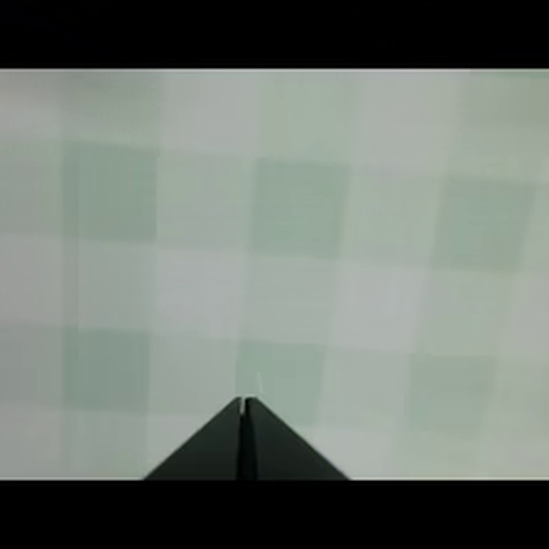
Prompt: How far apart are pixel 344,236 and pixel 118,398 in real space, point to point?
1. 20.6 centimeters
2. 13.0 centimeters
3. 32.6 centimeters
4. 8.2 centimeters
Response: 2. 13.0 centimeters

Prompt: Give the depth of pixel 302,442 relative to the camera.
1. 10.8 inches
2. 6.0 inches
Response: 2. 6.0 inches

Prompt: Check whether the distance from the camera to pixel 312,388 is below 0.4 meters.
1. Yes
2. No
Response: 1. Yes

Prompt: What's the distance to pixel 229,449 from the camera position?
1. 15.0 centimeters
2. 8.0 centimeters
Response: 1. 15.0 centimeters

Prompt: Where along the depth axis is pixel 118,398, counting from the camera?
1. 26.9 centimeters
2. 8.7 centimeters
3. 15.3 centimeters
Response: 1. 26.9 centimeters

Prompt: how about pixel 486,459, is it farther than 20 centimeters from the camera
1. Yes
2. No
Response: 1. Yes

